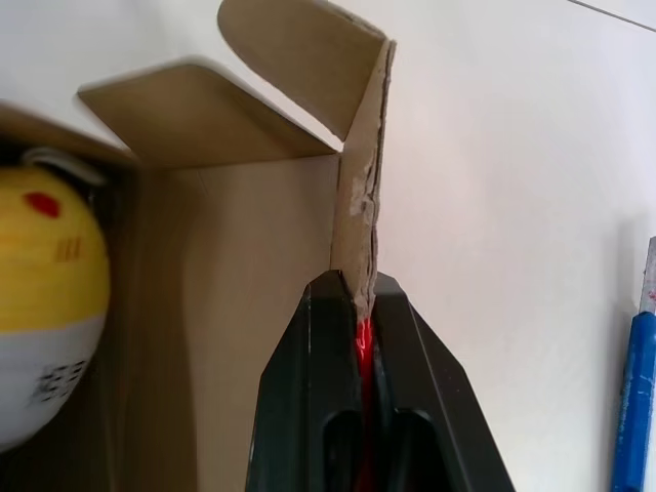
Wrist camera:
**Question:** The spot at (632,224) or the spot at (361,462), farther from camera?
**Answer:** Checking the spot at (632,224) against the spot at (361,462), the farther from the camera turns out to be the spot at (632,224).

**Question:** depth of the spot at (31,264)
**Answer:** The distance between the camera and the spot at (31,264) comes out to 0.104 metres.

**Question:** How far back from the lens is the spot at (282,371)?
**Answer:** Along the camera's viewing axis, the spot at (282,371) is 0.062 metres out.

**Question:** 0.1 metres — is the spot at (603,284) closer than that to the camera?
**Answer:** Nope.

**Question:** Camera distance of the spot at (309,86)?
**Answer:** Measured from the camera, the spot at (309,86) is 0.101 metres away.

**Question:** The spot at (625,27): less than 0.4 metres from camera?
**Answer:** Yep.

